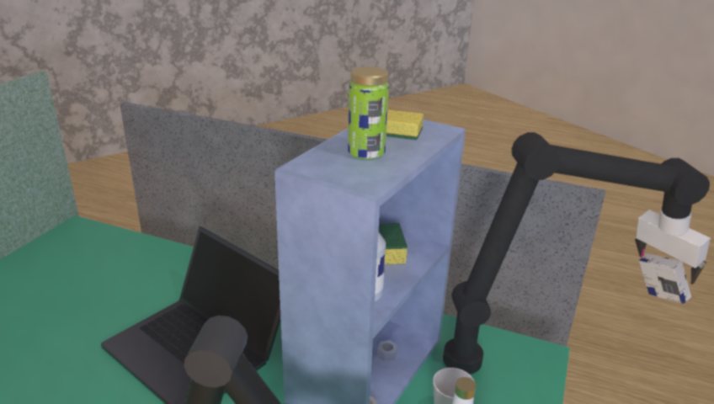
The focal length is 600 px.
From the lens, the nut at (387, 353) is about 1.24 m away.
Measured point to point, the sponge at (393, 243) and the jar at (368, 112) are 0.30 m apart.
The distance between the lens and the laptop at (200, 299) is 1.37 m.
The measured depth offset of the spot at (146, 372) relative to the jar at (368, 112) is 0.29 m.
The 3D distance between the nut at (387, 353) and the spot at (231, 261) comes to 0.40 m.
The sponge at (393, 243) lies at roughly 1.12 m from the camera.
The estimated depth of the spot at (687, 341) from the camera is 2.27 m.
